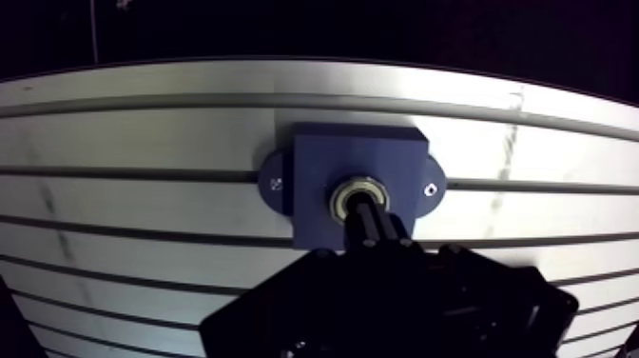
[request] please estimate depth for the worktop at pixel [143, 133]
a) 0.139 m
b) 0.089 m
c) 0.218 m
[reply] c
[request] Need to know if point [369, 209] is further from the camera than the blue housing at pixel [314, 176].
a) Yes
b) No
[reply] b
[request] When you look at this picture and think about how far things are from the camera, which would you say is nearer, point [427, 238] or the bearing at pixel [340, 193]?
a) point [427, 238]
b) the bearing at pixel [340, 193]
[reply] b
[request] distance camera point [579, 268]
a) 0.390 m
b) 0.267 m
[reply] b
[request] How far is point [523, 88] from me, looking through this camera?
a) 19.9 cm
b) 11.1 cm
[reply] a
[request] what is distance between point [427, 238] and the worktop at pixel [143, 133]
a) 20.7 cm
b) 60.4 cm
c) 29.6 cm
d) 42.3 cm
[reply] a
